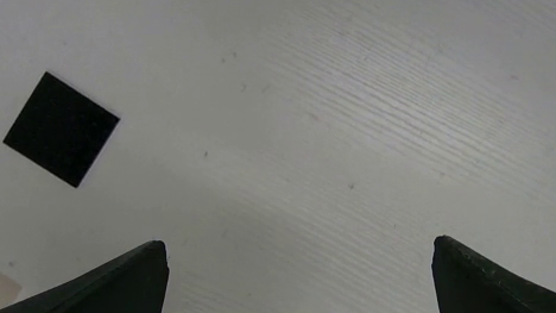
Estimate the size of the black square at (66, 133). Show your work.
Real size ≈ 4.8 cm
Edge pixels: (23, 106), (97, 153)
Size in pixels = sqrt((97 - 23)^2 + (153 - 106)^2) = 88 px
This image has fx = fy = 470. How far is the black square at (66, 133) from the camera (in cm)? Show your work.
Distance = focal length * real size / size in pixels = 470 * 4.8 / 88 = 25.6 cm
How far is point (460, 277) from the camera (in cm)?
12.1
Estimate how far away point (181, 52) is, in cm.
26.5
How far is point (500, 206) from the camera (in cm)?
28.6
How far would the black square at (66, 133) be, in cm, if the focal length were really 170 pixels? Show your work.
Distance = focal length * real size / size in pixels = 170 * 4.8 / 88 = 9.3 cm
